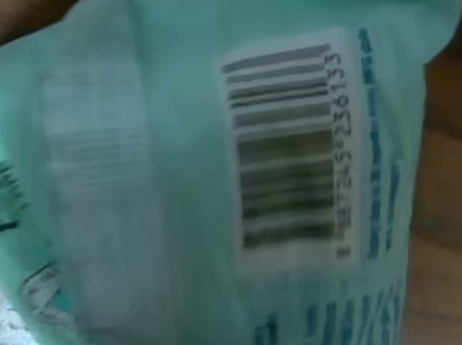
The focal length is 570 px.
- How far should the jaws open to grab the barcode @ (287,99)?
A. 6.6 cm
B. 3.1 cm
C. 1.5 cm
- C
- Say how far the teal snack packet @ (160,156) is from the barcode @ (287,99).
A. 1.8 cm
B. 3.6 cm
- A
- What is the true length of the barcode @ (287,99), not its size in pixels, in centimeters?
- 2.7 cm
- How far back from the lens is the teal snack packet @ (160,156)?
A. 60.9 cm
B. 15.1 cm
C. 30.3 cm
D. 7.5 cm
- D
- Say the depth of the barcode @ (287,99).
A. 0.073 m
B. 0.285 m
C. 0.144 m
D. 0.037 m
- A
